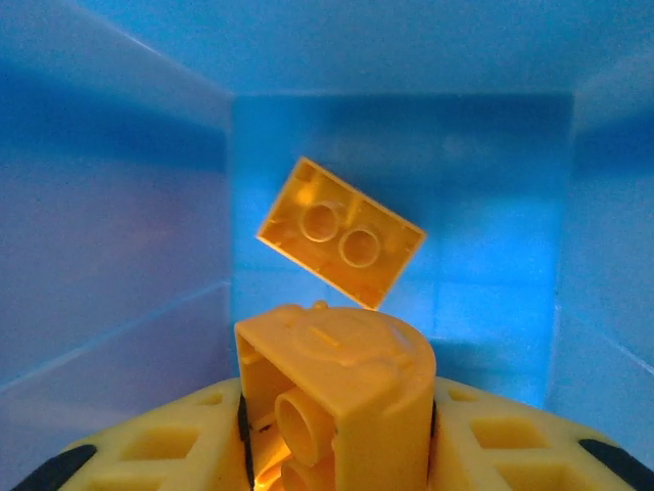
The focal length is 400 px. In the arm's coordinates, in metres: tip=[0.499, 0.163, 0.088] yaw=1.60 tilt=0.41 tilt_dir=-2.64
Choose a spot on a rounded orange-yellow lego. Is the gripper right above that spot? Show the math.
Rounded orange-yellow lego: at (337, 378)
Spot straight below the gripper: (335, 397)
Error right in the image ≈ 0.005 m
Error up in the image ≈ 0.016 m
Image right, in the arm's axes = (cos(yaw), sin(yaw)) = (cos(1.60), sin(1.60)) = (-0.029, 1.000)
Image up, in the arm's axes = (-sin(yaw), cos(yaw)) = (-1.000, -0.029)
Move = error right · image right + error up · image up = 0.005 · (-0.029, 1.000) + 0.016 · (-1.000, -0.029) = (-0.016, 0.005) m
Target = tip + move = (0.499, 0.163) + (-0.016, 0.005) = (0.483, 0.168) m
Distance to move = √((-0.016)² + 0.005²) = 0.017 m
Lined up (within 0.02 m)? 0.017 < 0.02, so yes
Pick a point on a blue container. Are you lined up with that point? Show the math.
Blue container: at (123, 225)
Spot straight below the gripper: (335, 397)
Error right in the image ≈ -0.056 m
Error up in the image ≈ 0.041 m
Image right, in the arm's axes = (cos(yaw), sin(yaw)) = (cos(1.60), sin(1.60)) = (-0.029, 1.000)
Image up, in the arm's axes = (-sin(yaw), cos(yaw)) = (-1.000, -0.029)
Move = error right · image right + error up · image up = -0.056 · (-0.029, 1.000) + 0.041 · (-1.000, -0.029) = (-0.039, -0.057) m
Target = tip + move = (0.499, 0.163) + (-0.039, -0.057) = (0.460, 0.106) m
Distance to move = √((-0.039)² + (-0.057)²) = 0.069 m
Lined up (within 0.02 m)? 0.069 ≥ 0.02, so no
